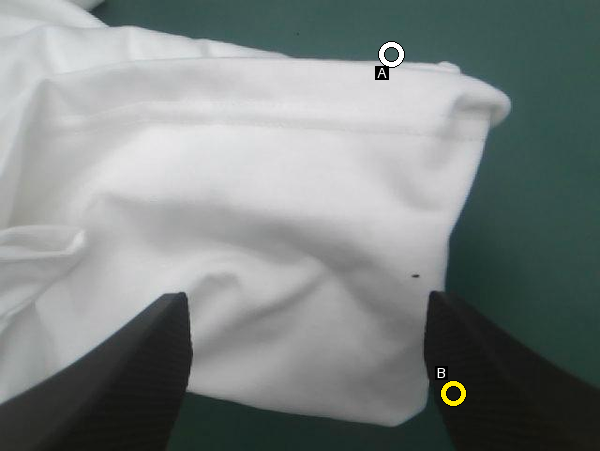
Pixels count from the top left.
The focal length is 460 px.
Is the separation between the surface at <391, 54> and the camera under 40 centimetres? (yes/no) yes
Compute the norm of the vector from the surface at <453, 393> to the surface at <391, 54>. 14.2 centimetres
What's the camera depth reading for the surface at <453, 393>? 10.3 centimetres
